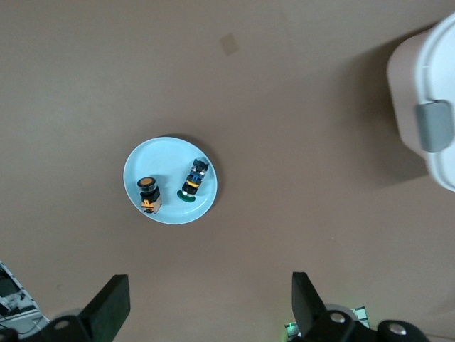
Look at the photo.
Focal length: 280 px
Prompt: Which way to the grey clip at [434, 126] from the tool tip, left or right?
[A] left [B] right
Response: B

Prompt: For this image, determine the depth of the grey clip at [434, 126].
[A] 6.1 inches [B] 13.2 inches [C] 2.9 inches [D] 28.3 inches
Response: B

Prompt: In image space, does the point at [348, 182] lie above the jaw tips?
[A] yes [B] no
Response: A

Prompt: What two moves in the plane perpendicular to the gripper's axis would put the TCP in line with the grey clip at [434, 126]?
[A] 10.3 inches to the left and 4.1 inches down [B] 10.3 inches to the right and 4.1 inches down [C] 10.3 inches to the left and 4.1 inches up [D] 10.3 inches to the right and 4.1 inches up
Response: D

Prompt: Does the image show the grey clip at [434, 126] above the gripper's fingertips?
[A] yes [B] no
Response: A

